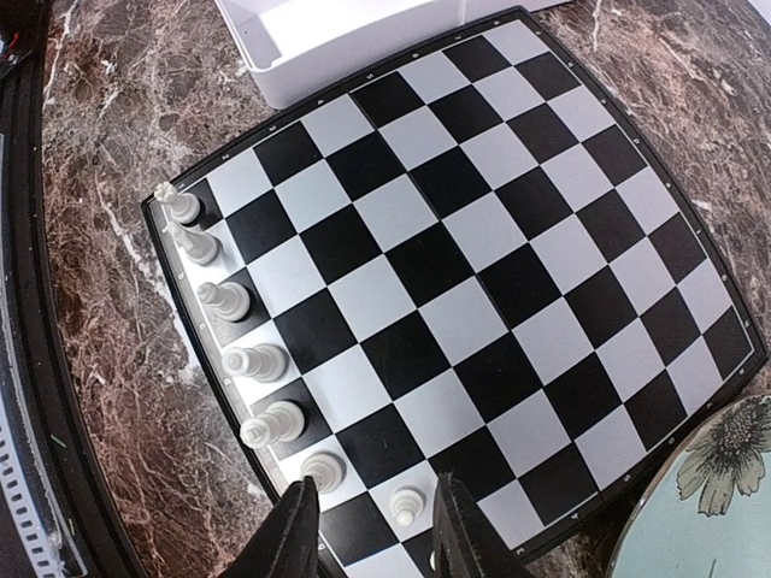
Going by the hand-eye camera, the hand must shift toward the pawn down.
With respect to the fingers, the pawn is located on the right.
